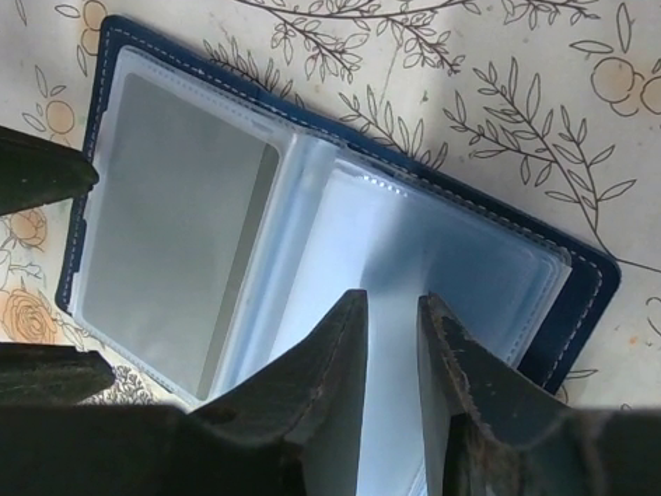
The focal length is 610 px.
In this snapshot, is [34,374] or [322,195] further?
[322,195]

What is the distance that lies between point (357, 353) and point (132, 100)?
0.102 metres

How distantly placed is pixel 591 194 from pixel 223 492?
0.112 m

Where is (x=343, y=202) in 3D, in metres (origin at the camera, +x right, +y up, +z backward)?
(0.004, 0.011, -0.151)

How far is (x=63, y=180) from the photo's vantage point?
0.179 m

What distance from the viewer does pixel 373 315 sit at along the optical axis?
15.6 centimetres

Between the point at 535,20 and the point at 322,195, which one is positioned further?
the point at 322,195

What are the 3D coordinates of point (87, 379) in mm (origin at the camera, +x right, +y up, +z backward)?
(-53, -29, -140)

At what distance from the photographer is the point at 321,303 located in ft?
0.529

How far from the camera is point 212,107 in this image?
0.531 feet

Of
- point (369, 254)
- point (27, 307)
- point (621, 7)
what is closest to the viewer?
point (621, 7)

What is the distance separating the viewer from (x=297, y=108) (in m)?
0.159

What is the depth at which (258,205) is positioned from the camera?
163 mm

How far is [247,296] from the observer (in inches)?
6.78

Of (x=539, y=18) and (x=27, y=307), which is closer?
(x=539, y=18)

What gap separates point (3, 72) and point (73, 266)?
0.228 ft

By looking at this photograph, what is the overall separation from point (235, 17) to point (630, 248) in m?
0.117

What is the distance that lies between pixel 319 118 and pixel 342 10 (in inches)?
1.07

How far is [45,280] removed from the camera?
0.230m

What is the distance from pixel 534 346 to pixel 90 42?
0.517ft

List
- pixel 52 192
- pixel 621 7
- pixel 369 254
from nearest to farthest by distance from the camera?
pixel 621 7
pixel 369 254
pixel 52 192

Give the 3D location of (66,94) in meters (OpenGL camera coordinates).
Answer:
(-0.084, 0.049, -0.202)

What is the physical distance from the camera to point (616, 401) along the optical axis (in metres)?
0.139
